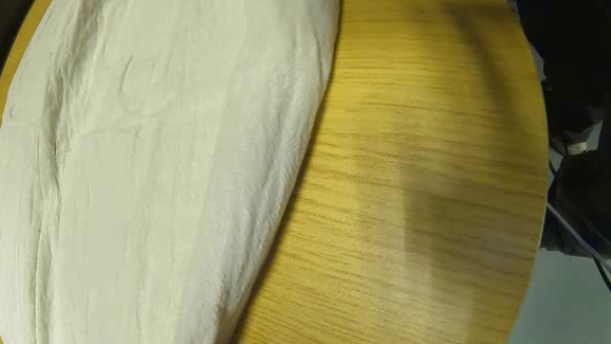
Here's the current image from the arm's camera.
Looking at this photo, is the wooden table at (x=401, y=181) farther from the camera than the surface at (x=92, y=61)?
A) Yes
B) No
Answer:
B
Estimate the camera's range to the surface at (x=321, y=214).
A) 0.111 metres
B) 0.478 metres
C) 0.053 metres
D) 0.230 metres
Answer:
A
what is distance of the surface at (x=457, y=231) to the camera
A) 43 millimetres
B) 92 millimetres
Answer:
B
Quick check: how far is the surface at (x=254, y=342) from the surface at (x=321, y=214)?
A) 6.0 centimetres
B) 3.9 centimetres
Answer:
A
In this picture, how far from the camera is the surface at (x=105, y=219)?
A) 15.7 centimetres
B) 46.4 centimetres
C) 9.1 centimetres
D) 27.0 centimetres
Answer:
A
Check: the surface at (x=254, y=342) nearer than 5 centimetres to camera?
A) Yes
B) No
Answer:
B
